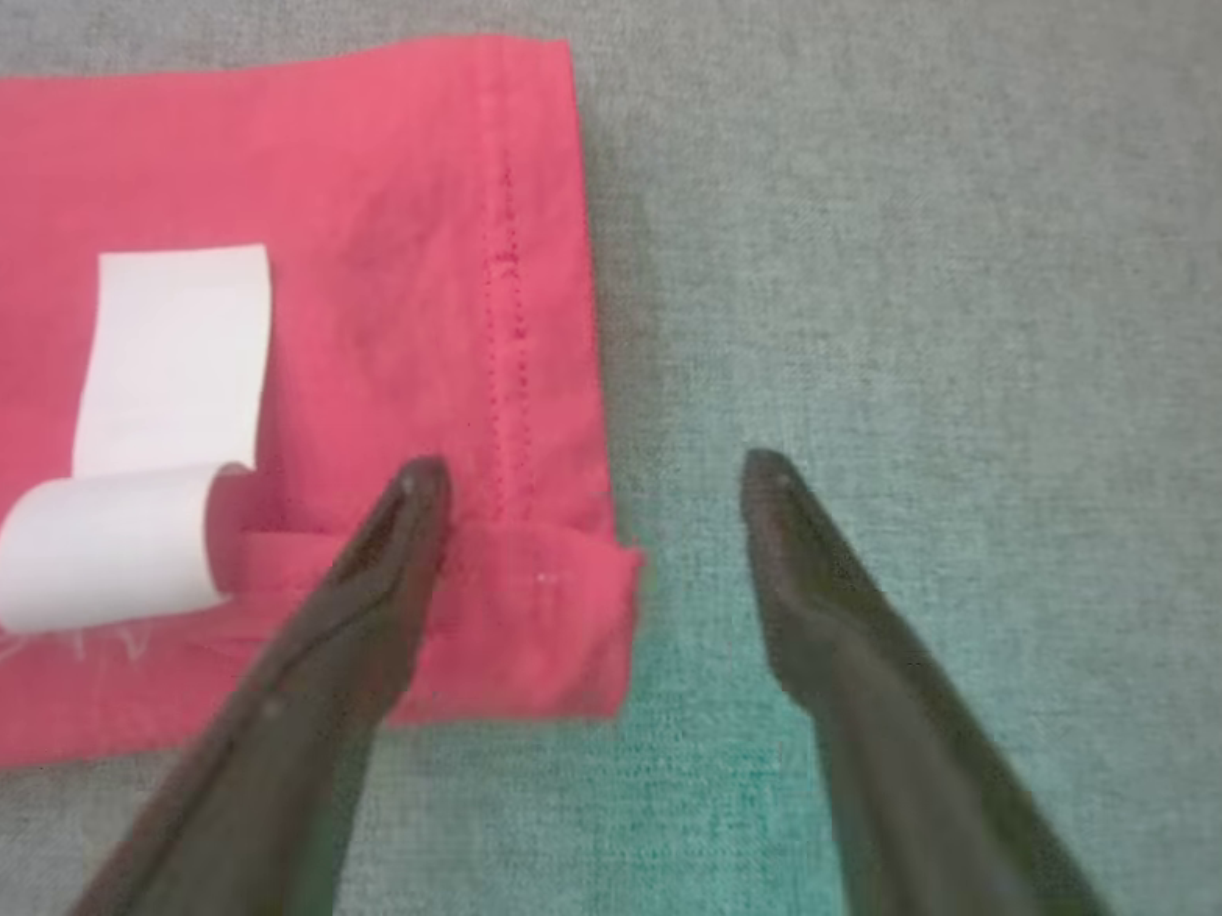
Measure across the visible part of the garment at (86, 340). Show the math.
Real size ≈ 11.4 cm
Edges: (67, 81), (117, 751)
Size in the image = √((117 − 67)² + (751 − 81)²) = 672 px
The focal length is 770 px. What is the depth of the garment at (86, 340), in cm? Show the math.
Distance = focal length × real size ÷ size in the image = 770 × 11.4 ÷ 672 = 13.1 cm
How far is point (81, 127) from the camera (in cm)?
13.1
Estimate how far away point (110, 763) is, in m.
0.12
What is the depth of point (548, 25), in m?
0.15
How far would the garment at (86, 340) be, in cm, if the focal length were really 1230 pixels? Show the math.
Distance = focal length × real size ÷ size in the image = 1230 × 11.4 ÷ 672 = 20.9 cm
